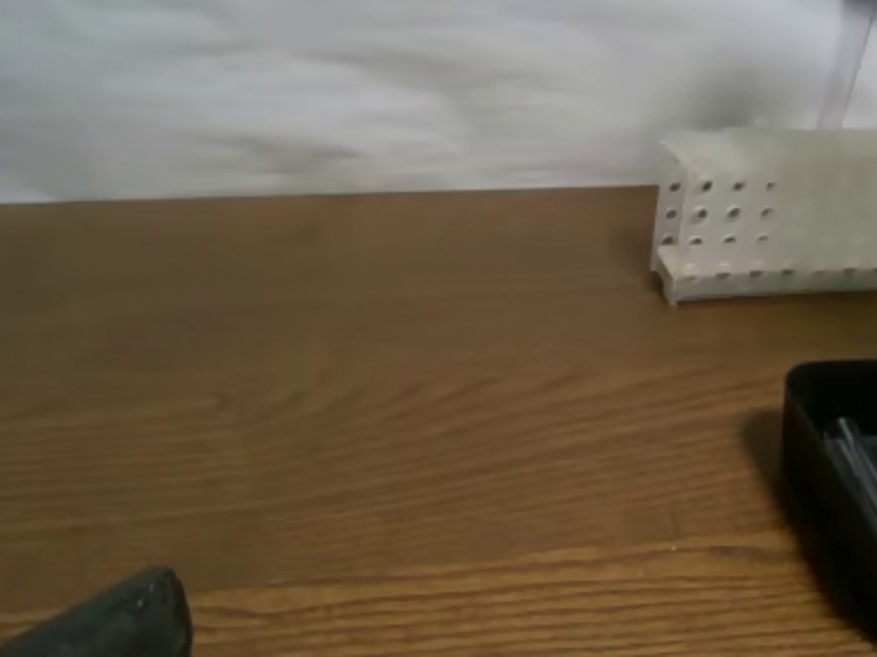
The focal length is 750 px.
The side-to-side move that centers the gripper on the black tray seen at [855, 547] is 11.3 cm right.
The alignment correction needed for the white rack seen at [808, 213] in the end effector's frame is 15.0 cm right and 6.1 cm down.
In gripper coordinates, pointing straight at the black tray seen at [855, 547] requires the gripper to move down.
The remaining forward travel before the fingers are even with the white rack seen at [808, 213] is 38.4 cm.
